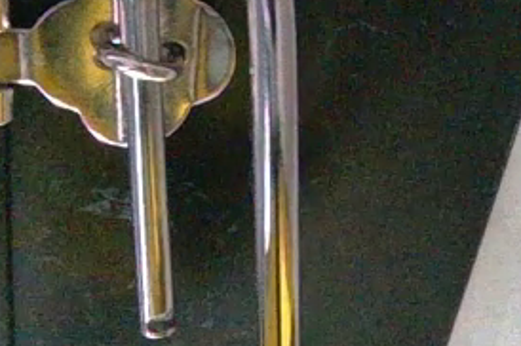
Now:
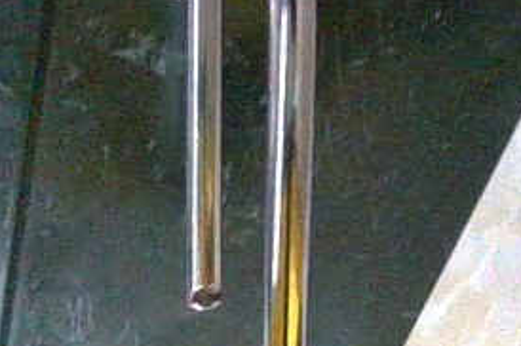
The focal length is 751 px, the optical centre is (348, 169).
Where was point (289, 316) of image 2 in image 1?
moved
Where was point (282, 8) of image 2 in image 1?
moved
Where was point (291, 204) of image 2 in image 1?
moved
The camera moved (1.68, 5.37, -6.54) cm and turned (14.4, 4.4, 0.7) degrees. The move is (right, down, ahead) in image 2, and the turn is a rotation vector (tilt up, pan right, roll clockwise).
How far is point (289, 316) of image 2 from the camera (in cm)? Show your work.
Match in image 1: it moved, so can't triangulate
Depth by eye ≈ 8.3 cm
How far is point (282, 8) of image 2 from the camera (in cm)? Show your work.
Match in image 1: it moved, so can't triangulate
Depth by eye ≈ 7.5 cm
